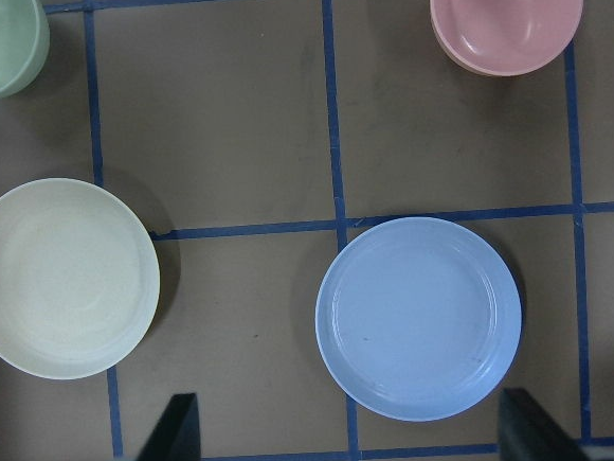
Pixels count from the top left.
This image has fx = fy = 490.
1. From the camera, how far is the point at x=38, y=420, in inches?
20.5
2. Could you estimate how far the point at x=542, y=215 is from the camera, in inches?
19.5
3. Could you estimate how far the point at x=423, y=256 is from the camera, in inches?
19.6
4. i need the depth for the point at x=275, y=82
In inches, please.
19.6
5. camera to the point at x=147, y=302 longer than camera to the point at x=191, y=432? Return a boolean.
true
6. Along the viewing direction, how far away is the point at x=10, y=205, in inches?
19.4
